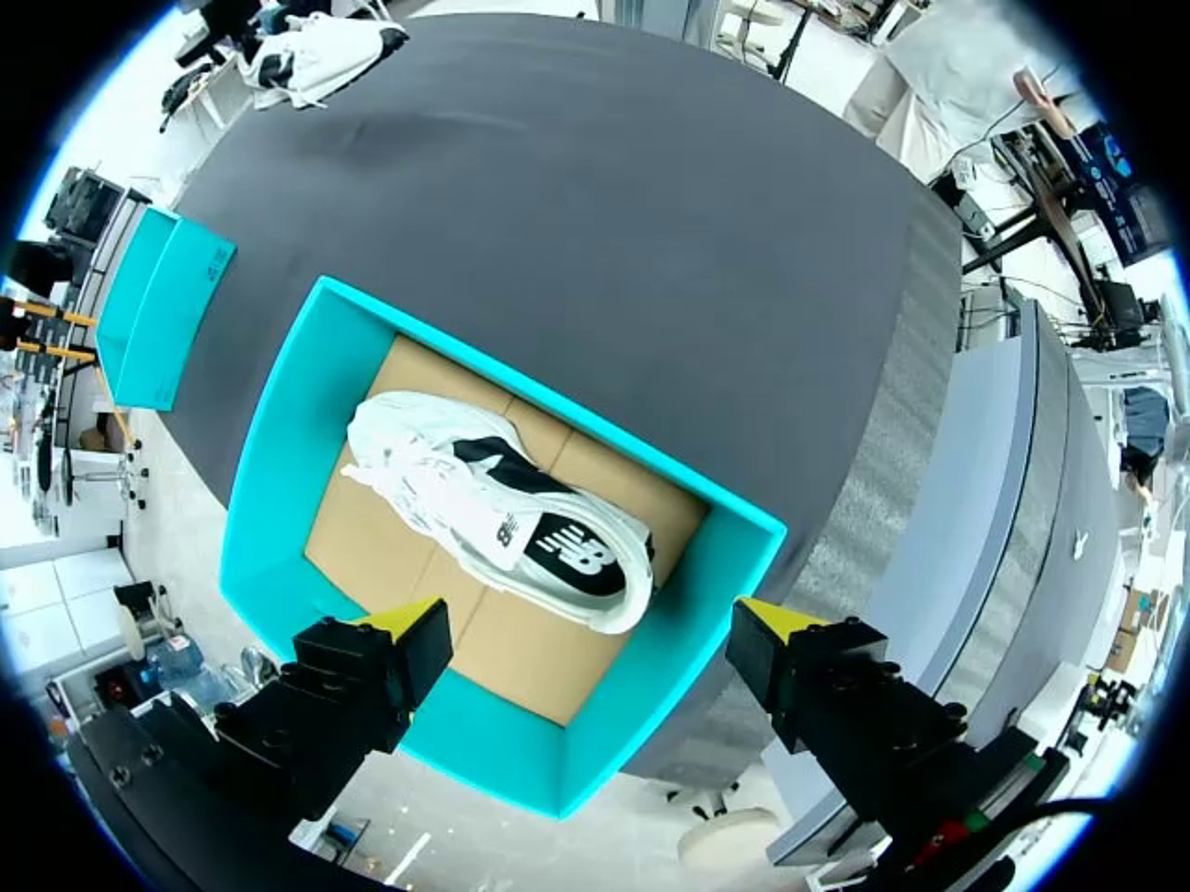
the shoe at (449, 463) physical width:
90mm.
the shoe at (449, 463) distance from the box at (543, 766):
287mm.
